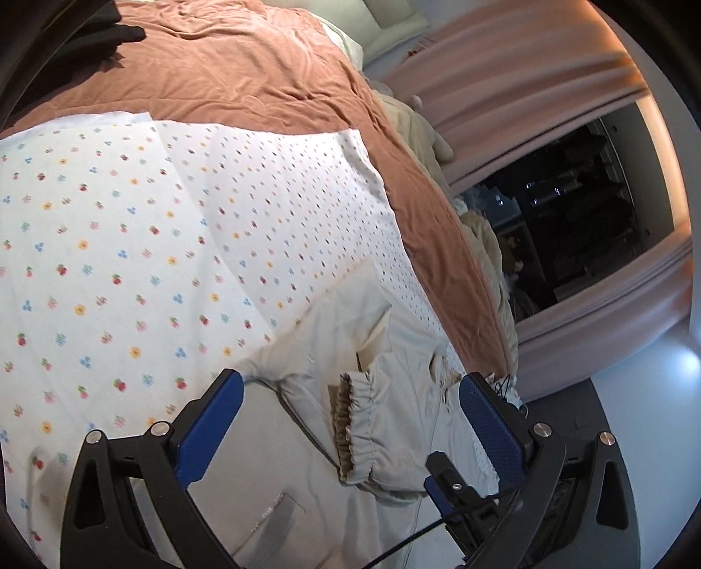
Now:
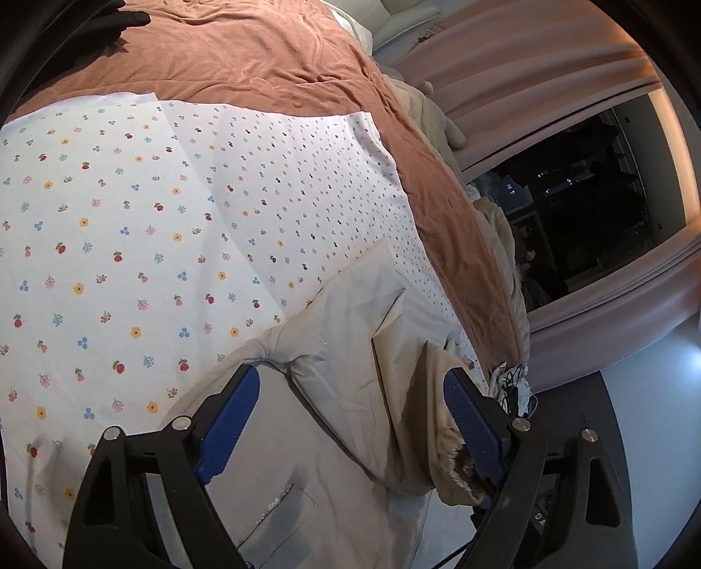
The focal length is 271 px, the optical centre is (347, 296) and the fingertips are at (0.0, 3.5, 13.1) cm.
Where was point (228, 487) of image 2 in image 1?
[218, 496]
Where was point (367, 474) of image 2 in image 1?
[355, 484]
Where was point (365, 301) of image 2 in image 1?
[352, 318]
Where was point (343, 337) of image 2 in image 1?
[331, 355]
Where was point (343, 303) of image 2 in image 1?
[330, 321]
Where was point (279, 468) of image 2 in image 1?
[270, 478]
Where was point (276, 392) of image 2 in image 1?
[267, 409]
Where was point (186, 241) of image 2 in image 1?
[181, 264]
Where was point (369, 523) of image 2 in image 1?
[358, 529]
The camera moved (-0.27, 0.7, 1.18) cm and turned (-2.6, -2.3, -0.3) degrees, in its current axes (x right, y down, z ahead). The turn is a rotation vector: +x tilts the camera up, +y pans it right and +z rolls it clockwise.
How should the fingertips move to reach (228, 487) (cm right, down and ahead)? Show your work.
Same point in image 1: (218, 496)
Lens distortion: too large to triangulate
Estimated depth ≈ 12.1 cm
Right of the camera ≈ -7.2 cm
Down from the camera ≈ 11.5 cm
From the fingertips = (right, down, depth) - fingertips = (-7.2, 11.5, 12.1) - (0.0, 3.5, 13.1) = (-7.2, 8.0, -1.0) cm
If I closed now, would that point be between the fingertips? no
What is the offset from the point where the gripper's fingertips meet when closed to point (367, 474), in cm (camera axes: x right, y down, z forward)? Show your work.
Same point in image 1: (355, 484)
Lens distortion: too large to triangulate
Estimated depth ≈ 22.0 cm
Right of the camera ≈ 1.9 cm
Down from the camera ≈ 17.2 cm
From the fingertips = (right, down, depth) - fingertips = (1.9, 17.2, 22.0) - (0.0, 3.5, 13.1) = (1.9, 13.7, 8.9) cm
If I closed now, would that point be between the fingertips? no
